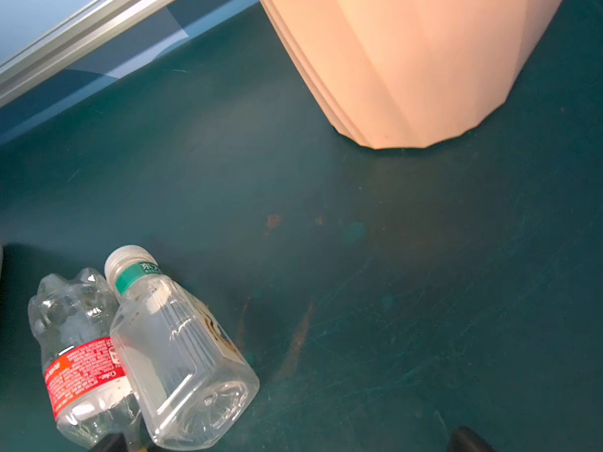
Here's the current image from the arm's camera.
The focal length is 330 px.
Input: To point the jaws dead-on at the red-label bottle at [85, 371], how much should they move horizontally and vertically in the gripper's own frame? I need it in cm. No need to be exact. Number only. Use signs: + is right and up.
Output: [-13, -8]
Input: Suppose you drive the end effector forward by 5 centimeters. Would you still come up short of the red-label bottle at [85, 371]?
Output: Yep
